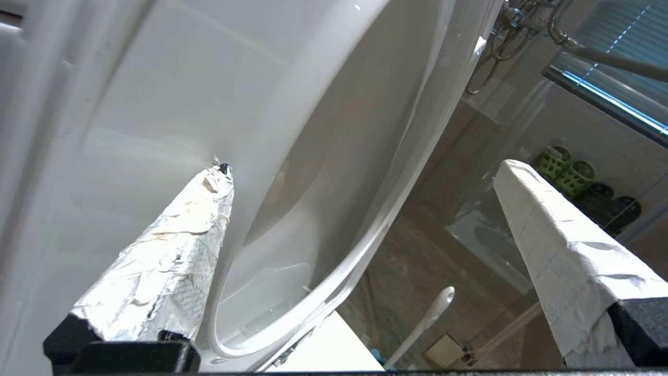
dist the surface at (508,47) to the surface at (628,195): 78 centimeters
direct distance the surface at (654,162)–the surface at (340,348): 139 centimeters
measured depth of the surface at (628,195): 125 centimeters
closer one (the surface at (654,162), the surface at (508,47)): the surface at (508,47)
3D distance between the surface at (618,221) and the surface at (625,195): 10 centimeters
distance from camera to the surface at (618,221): 128 centimeters
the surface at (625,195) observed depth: 126 centimeters
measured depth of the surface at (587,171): 129 centimeters
